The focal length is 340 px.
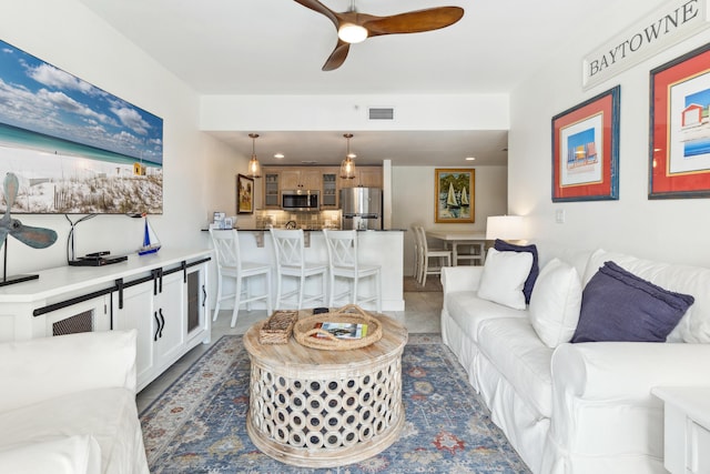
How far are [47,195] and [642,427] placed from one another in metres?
3.03

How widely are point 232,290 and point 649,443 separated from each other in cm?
399

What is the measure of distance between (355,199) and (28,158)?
15.8 ft

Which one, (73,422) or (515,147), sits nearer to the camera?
(73,422)

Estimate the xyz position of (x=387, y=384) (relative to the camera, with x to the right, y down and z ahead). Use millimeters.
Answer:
(169, 762, 1753)

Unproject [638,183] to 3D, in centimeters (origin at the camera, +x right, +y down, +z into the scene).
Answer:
(168, -32, 201)

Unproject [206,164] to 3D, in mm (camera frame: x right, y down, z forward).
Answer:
(-1794, -873, 4109)

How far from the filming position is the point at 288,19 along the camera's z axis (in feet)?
7.75

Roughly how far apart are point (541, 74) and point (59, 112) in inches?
144

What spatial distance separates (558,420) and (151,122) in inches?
134

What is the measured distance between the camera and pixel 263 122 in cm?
388

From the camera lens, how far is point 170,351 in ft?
7.94

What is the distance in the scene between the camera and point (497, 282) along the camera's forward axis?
8.29ft

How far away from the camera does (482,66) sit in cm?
309

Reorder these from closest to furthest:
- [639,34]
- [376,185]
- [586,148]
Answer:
1. [639,34]
2. [586,148]
3. [376,185]

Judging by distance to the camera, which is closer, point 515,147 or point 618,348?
point 618,348

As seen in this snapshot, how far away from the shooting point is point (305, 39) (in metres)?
2.63

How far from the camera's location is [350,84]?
11.6ft

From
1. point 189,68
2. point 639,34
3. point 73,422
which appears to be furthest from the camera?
point 189,68

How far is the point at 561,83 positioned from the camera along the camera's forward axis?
2746mm

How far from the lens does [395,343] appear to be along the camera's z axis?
1810 millimetres

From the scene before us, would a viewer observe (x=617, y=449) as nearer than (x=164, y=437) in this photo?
Yes

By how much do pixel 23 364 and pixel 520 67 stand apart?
3852 millimetres
